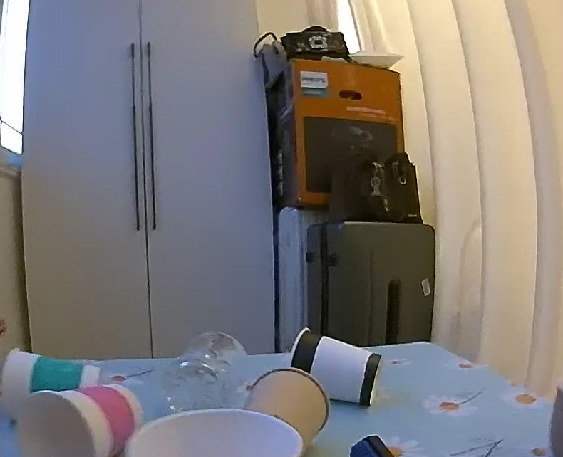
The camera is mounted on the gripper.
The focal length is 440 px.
Seen from the camera, pixel x=217, y=316 lies at a depth of 6 feet.
Pixel x=227, y=213 appears at a camera distance of 6 feet.
Pixel x=329, y=220 appears at a camera distance of 5 feet.
Looking through the camera, pixel x=37, y=287 is about 5 feet away.
The front-to-back separation from pixel x=170, y=371 back to pixel x=14, y=131 is 4 feet.
